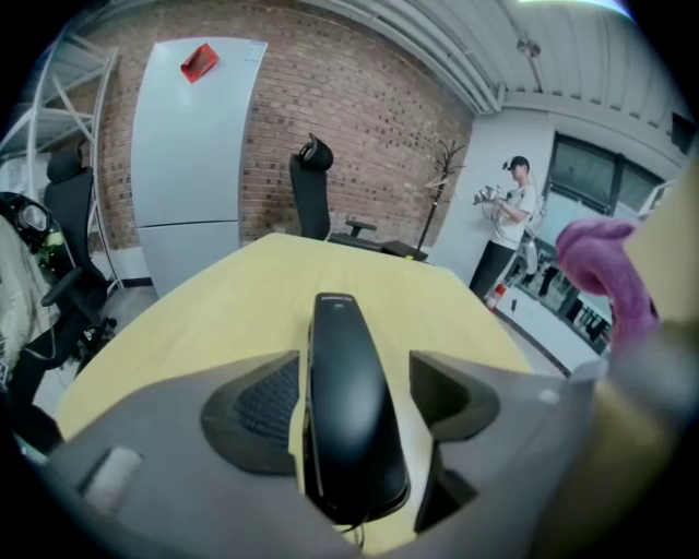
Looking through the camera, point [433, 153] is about 158 centimetres away.
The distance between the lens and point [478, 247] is 187 centimetres.
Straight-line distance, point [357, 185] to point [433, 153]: 109 centimetres.
